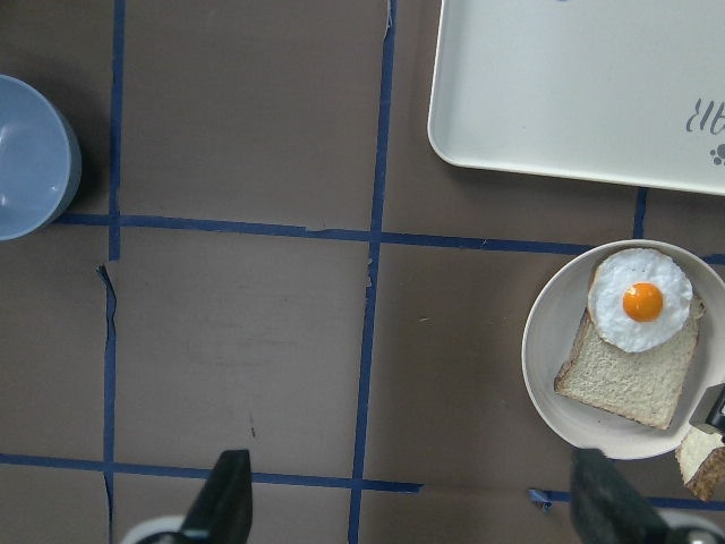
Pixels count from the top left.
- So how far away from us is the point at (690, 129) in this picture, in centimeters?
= 46.9
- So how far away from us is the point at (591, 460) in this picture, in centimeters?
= 13.5
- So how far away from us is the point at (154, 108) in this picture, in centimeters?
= 47.2
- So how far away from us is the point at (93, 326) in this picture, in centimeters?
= 49.1
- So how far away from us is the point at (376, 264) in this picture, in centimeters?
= 48.4
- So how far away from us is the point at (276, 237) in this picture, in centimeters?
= 48.2
